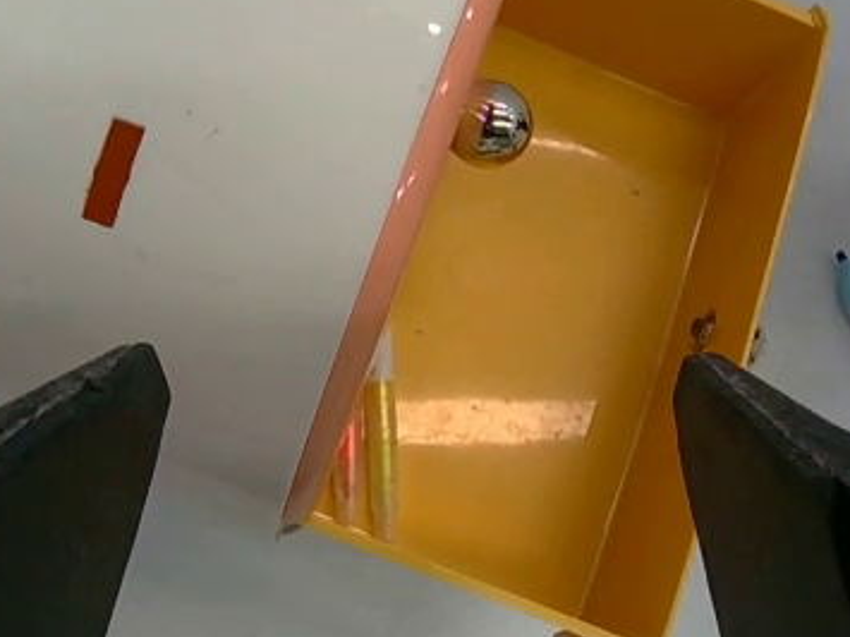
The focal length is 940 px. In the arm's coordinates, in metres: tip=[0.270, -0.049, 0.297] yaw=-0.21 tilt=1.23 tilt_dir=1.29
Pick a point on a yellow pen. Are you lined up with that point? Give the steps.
Yellow pen: pixel (374, 449)
Where the gripper would land if lowered straight down: (325, 484)
Error right in the image ≈ 0.016 m
Error up in the image ≈ 0.013 m
Image right, in the arm's axes = (cos(yaw), sin(yaw)) = (cos(-0.21), sin(-0.21)) = (0.978, -0.208)
Image up, in the arm's axes = (-sin(yaw), cos(yaw)) = (0.208, 0.978)
Move = error right · image right + error up · image up = 0.016 · (0.978, -0.208) + 0.013 · (0.208, 0.978) = (0.018, 0.009) m
New position = tip + move = (0.270, -0.049) + (0.018, 0.009) = (0.288, -0.040) m
Distance to move = √(0.018² + 0.009²) = 0.02012 m
Lined up (within 0.02 m)? 0.02012 ≥ 0.02, so no
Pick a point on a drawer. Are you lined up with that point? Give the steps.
Drawer: pixel (767, 257)
Where the gripper would land if lowered straight down: (325, 484)
Error right in the image ≈ 0.132 m
Error up in the image ≈ 0.069 m
Image right, in the arm's axes = (cos(yaw), sin(yaw)) = (cos(-0.21), sin(-0.21)) = (0.978, -0.208)
Image up, in the arm's axes = (-sin(yaw), cos(yaw)) = (0.208, 0.978)
Move = error right · image right + error up · image up = 0.132 · (0.978, -0.208) + 0.069 · (0.208, 0.978) = (0.143, 0.040) m
New position = tip + move = (0.270, -0.049) + (0.143, 0.040) = (0.413, -0.009) m
Distance to move = √(0.143² + 0.040²) = 0.148 m
Lined up (within 0.02 m)? 0.148 ≥ 0.02, so no
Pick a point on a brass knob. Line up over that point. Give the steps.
Brass knob: pixel (494, 120)
Where the gripper would land if lowered straight down: (325, 484)
Error right in the image ≈ 0.030 m
Error up in the image ≈ 0.081 m
Image right, in the arm's axes = (cos(yaw), sin(yaw)) = (cos(-0.21), sin(-0.21)) = (0.978, -0.208)
Image up, in the arm's axes = (-sin(yaw), cos(yaw)) = (0.208, 0.978)
Move = error right · image right + error up · image up = 0.030 · (0.978, -0.208) + 0.081 · (0.208, 0.978) = (0.046, 0.073) m
New position = tip + move = (0.270, -0.049) + (0.046, 0.073) = (0.316, 0.024) m
Distance to move = √(0.046² + 0.073²) = 0.086 m
Lined up already (within 0.02 m)? 0.086 ≥ 0.02, so no
